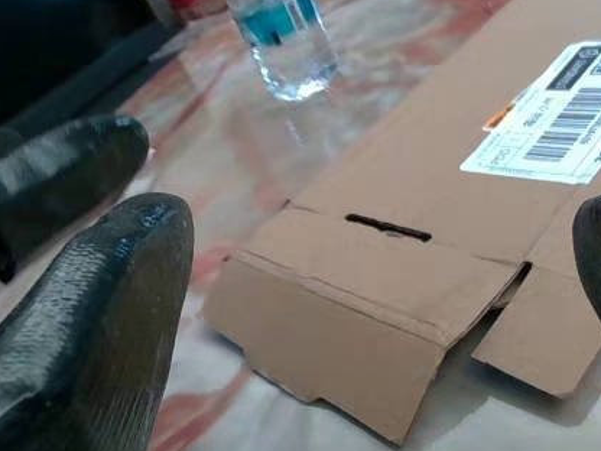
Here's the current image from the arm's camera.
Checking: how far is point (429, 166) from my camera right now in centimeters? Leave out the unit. 23.0
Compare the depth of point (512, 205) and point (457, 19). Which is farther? point (457, 19)
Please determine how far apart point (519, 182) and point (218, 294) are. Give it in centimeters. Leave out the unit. 12.1
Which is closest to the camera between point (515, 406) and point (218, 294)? point (515, 406)
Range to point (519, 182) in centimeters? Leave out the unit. 20.2
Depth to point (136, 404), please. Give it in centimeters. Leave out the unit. 7.4
